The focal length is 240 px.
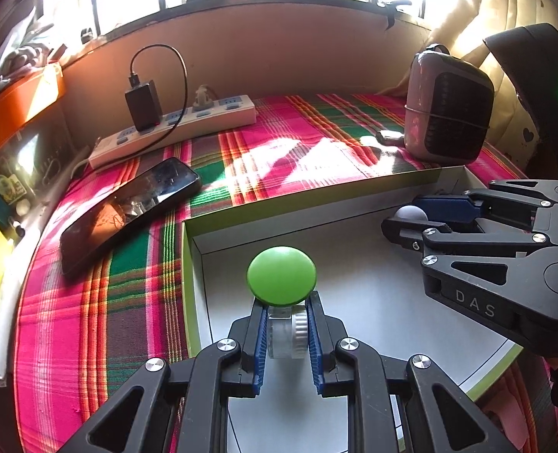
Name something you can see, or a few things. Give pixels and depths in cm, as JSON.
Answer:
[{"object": "black phone", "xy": [132, 211], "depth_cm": 18.0}, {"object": "pale cap", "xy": [411, 212], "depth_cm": 14.0}, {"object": "white cap", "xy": [288, 333], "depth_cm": 9.1}, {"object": "green-topped mushroom knob", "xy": [282, 275], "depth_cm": 10.8}, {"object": "white power strip", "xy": [178, 128], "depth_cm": 27.5}]

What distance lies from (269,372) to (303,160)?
19.1cm

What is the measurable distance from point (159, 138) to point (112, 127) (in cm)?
22.3

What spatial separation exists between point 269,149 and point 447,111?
0.656ft

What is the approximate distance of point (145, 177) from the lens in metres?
0.214

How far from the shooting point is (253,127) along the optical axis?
29.5cm

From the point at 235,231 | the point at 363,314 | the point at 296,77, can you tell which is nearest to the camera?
the point at 363,314

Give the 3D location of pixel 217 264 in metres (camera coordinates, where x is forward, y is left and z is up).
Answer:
(0.151, 0.041, -0.025)

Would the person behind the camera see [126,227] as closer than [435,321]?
No

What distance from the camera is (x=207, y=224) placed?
0.139 m

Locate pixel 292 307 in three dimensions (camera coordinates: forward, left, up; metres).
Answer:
(0.101, -0.006, -0.036)

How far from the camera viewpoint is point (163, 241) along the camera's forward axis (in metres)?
0.169

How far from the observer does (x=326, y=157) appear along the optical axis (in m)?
0.234

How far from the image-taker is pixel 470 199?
0.116m

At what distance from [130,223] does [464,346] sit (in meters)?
0.262

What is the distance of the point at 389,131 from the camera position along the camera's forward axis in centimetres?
26.9

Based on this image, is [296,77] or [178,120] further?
[296,77]

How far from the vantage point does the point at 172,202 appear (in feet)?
0.629
